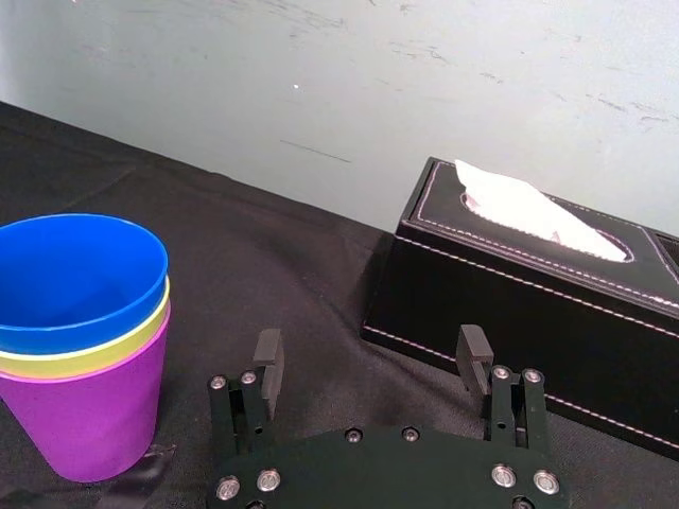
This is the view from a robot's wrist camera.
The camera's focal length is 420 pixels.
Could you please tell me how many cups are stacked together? Three cups
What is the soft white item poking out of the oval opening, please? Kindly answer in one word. Tissue
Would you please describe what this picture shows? A robot gripper is over a black cloth, with a stack of blue, yellow and purple cups on the left and a black tissue box with light stitching on the right.
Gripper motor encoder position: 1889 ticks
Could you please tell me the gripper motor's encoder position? 1889 ticks
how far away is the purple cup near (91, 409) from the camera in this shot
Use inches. approx. 5.6 in
